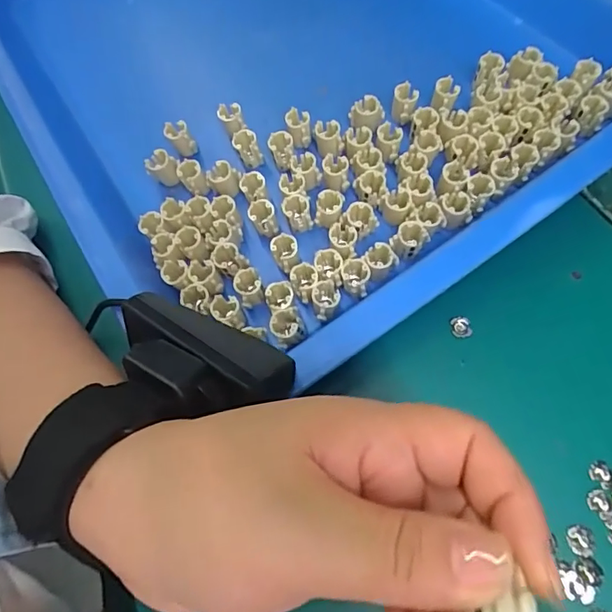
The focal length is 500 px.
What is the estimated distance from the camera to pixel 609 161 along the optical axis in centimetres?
23.8

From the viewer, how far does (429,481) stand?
0.159 meters

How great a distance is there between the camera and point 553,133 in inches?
10.26

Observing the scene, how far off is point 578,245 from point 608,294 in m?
0.029

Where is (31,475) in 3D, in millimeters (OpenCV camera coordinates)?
(-86, 51, 164)

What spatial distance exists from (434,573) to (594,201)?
0.731ft

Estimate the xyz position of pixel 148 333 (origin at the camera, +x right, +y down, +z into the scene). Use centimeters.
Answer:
(-6.0, 0.8, 19.2)

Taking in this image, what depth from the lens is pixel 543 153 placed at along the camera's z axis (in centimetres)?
26.0

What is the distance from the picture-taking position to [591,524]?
0.225 metres

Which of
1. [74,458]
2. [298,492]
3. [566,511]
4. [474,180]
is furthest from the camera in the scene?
[474,180]

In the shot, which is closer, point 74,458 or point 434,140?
point 74,458

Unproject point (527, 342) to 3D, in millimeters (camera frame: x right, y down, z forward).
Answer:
(109, 15, 251)

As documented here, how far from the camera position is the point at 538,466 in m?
0.234

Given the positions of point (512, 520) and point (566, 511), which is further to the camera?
point (566, 511)

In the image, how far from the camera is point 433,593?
0.134 m

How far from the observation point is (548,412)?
240 mm

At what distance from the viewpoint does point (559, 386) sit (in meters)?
0.243

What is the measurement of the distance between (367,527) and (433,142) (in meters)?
0.200

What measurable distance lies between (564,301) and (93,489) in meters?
0.225

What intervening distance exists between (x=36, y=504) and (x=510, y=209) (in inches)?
8.72

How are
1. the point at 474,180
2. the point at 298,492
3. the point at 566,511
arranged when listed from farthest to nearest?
the point at 474,180
the point at 566,511
the point at 298,492

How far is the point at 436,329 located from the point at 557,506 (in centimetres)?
8.8

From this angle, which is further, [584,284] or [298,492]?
[584,284]
